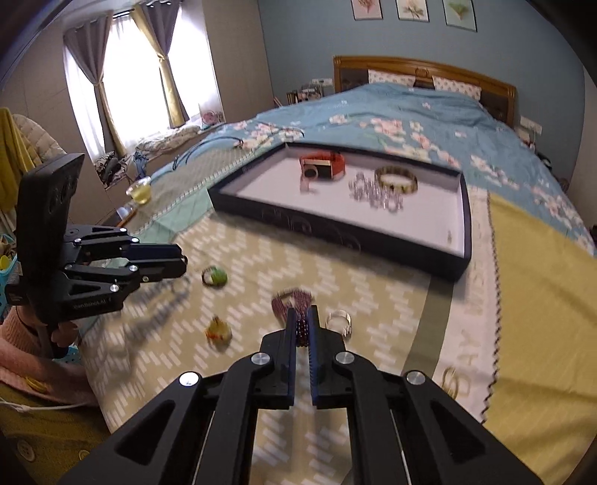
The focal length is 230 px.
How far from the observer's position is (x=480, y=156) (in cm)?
60.0

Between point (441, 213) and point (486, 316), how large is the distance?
139mm

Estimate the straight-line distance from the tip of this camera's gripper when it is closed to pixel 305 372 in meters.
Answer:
0.038

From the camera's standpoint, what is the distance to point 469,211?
18.3 centimetres

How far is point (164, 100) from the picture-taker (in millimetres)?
1708

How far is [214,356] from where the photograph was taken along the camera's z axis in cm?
14.9

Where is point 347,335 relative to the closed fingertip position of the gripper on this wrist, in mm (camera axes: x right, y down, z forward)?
(32, 17, 21)

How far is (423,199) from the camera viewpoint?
0.251m

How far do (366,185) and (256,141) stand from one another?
2.291ft

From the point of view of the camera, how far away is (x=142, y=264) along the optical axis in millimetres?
157

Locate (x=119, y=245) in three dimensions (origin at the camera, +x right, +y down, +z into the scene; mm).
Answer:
(-170, -12, 168)

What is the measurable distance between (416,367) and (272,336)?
101 millimetres

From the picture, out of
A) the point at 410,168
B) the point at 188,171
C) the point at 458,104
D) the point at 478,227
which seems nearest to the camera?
the point at 478,227

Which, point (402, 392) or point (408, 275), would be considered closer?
point (402, 392)

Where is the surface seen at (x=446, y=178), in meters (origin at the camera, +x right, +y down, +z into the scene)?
(0.207, -0.112, 0.260)

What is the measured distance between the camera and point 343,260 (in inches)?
7.90

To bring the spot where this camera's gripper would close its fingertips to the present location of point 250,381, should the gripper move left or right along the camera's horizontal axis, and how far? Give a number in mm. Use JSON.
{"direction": "left", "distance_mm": 17}

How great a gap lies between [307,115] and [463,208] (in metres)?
1.113

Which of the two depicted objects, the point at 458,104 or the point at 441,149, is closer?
the point at 441,149

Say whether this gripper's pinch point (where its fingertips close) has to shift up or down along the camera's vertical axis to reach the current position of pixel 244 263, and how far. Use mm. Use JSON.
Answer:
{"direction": "up", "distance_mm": 32}

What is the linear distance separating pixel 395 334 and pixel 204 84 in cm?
283.1

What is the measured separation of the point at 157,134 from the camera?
1813 millimetres

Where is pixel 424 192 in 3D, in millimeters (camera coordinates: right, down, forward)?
(165, -87, 262)

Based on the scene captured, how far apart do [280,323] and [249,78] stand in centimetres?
290.6

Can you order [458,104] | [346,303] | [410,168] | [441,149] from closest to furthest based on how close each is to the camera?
[346,303], [410,168], [441,149], [458,104]

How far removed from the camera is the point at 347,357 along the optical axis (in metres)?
0.078

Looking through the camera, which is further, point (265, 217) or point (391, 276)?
point (265, 217)
